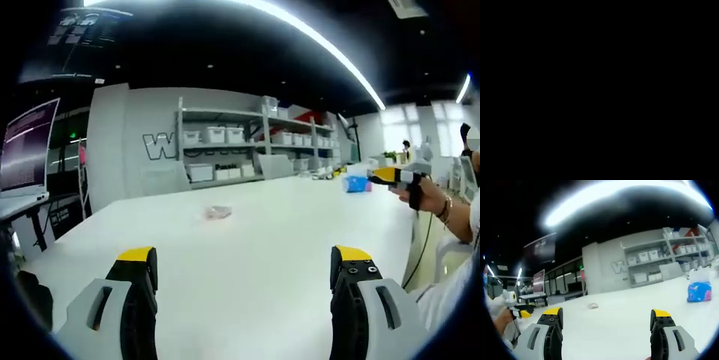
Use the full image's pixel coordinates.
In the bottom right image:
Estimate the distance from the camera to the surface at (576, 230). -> ~2.70 m.
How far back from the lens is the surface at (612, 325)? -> ~0.23 m.
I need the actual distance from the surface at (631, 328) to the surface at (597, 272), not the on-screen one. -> ~3.15 m.
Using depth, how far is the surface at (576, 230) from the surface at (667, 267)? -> ~3.18 m.
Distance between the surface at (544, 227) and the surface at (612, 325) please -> ~3.06 m.
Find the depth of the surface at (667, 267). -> ~1.08 m.
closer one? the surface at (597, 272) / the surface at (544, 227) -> The surface at (544, 227).
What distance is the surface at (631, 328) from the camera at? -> ~0.18 m.
